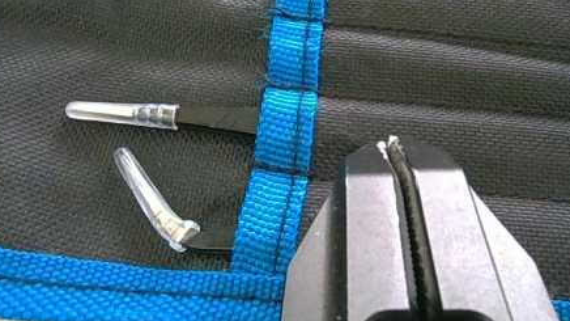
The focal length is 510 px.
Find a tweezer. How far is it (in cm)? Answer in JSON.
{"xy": [148, 115], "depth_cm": 11.0}
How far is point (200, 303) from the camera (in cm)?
9.2
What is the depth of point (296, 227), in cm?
9.8
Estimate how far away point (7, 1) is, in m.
0.122
